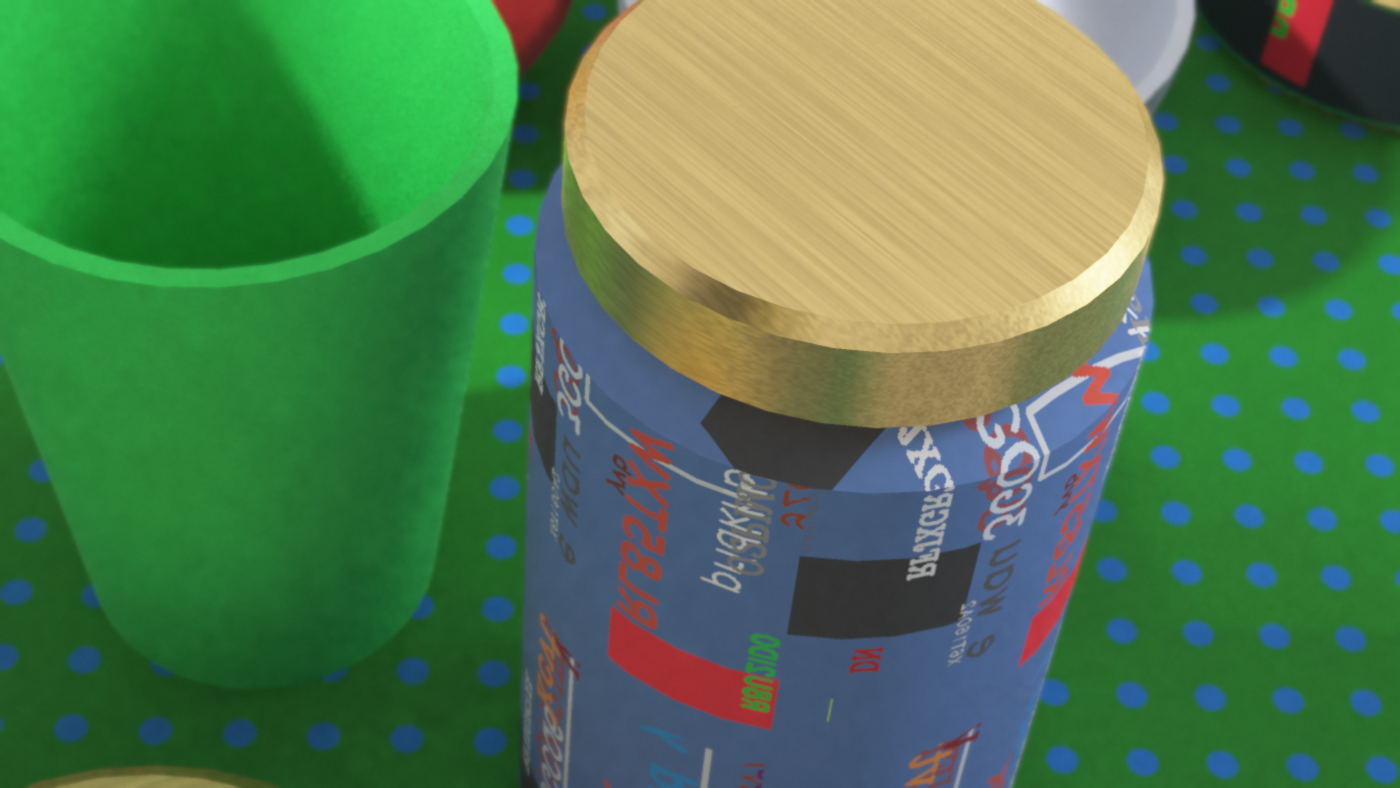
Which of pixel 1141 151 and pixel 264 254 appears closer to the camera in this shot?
pixel 1141 151

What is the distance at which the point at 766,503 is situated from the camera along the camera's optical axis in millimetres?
248

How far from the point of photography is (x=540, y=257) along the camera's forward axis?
0.264 metres

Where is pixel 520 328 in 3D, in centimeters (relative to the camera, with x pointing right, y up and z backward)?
(-3.1, 1.1, -41.1)

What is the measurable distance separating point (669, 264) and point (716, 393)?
0.016m

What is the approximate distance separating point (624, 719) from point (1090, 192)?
87mm

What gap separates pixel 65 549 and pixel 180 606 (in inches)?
1.63

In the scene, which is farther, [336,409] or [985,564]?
[336,409]

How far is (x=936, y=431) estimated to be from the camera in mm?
246

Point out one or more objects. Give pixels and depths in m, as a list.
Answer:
- cup [258,386]: 0.296 m

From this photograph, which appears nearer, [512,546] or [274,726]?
[274,726]

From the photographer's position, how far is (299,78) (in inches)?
13.57

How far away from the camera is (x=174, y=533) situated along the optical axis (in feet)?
1.061

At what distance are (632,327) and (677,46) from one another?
0.034 meters

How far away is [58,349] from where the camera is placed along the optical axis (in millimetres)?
296

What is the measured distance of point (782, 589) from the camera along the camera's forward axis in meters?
0.258

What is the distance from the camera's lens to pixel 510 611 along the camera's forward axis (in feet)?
1.216

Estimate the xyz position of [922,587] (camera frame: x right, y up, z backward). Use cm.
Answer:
(2.4, -2.1, -25.8)
